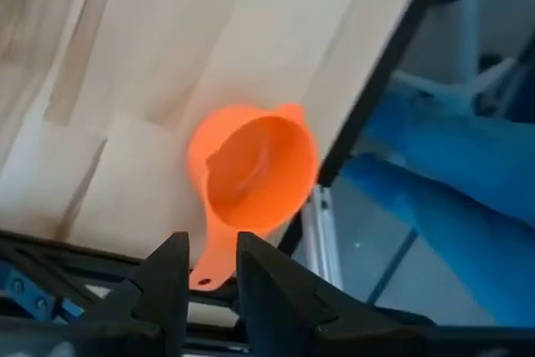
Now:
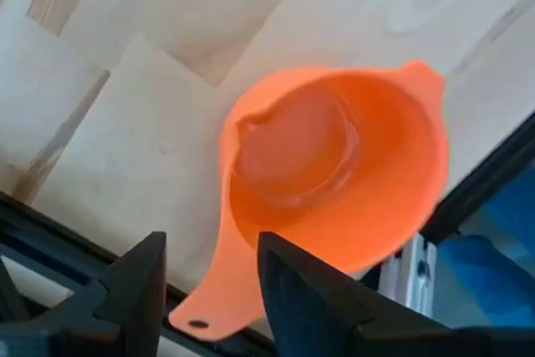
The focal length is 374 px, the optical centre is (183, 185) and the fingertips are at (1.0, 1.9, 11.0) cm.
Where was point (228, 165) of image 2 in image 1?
[206, 185]
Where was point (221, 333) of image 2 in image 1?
[218, 284]
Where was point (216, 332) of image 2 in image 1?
[215, 284]
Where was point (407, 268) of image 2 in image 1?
[315, 208]
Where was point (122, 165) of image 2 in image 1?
[126, 197]
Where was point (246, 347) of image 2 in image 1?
[234, 289]
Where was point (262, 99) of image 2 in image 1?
[214, 143]
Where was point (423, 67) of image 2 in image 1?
[294, 105]
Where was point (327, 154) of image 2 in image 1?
[251, 158]
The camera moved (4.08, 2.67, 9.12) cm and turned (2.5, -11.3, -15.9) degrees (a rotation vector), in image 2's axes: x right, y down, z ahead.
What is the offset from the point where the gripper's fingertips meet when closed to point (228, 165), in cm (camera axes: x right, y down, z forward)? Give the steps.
In image 1: (206, 185)
Lens distortion: small
With the camera's turn undone = (206, 185) rotated by (-2.5, 11.3, 15.9) degrees = (278, 218)
Shift in y = 218 − 165 = 53 px
Pixels from centre = 218 − 185 = 33 px
Depth = (focal length × move down − pixels from centre × move ahead) ÷ shift = (374 × 2.67 − 33 × 9.12) ÷ 53 = (998.58 − 300.96) ÷ 53 = 697.62 ÷ 53 = 13.2 cm
Right of the camera = (x − centre x) × depth ÷ focal length = (228 − 183) × 13.2 ÷ 374 = 1.6 cm
Down from the camera = (y − centre y) × depth ÷ focal length = (165 − 185) × 13.2 ÷ 374 = -0.7 cm
From the fingertips = (right, down, depth) − fingertips = (1.6, -0.7, 13.2) − (1.0, 1.9, 11.0) = (0.6, -2.6, 2.2) cm
Between the fingers? no
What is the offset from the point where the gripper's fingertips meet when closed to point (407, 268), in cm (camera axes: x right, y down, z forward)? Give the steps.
In image 1: (315, 208)
Lens distortion: small, but there's too little parallax to triangulate reliably
Estimated depth ≈ 20.8 cm
Right of the camera ≈ 12.6 cm
Down from the camera ≈ 4.7 cm
From the fingertips = (right, down, depth) − fingertips = (12.6, 4.7, 20.8) − (1.0, 1.9, 11.0) = (11.6, 2.8, 9.8) cm
Between the fingers? no
